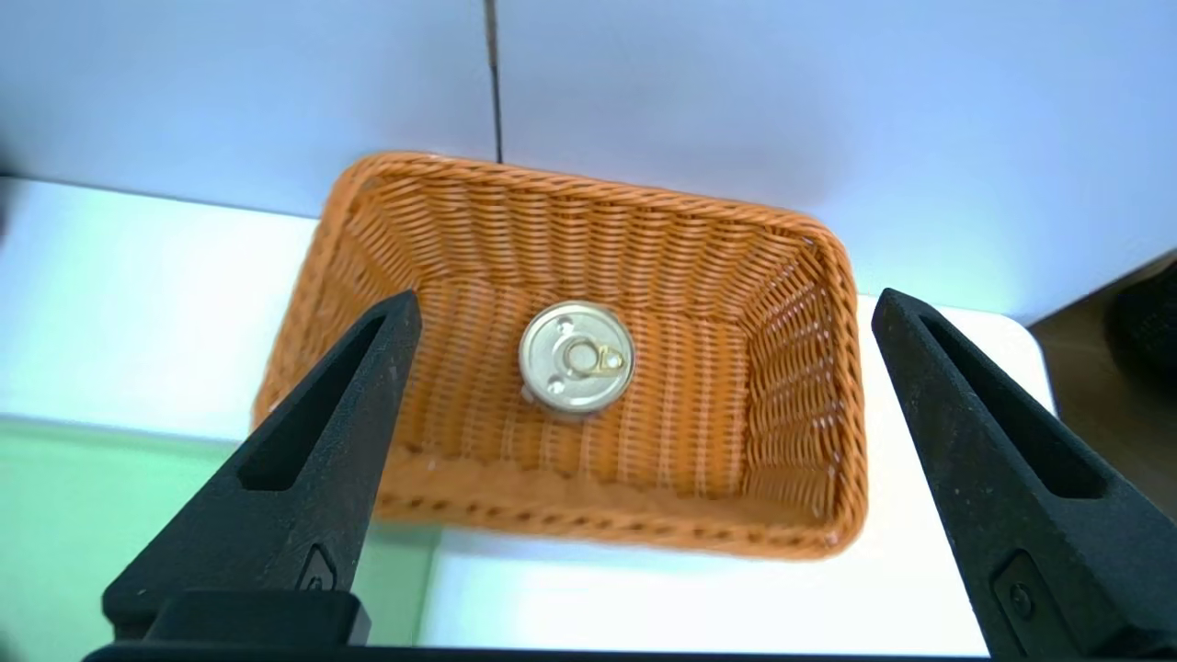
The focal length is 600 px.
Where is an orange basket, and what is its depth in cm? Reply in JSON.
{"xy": [717, 462], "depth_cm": 36.3}
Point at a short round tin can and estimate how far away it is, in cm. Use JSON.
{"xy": [577, 341], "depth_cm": 34.9}
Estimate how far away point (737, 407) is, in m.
0.379
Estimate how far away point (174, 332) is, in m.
0.376
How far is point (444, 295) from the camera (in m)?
0.393
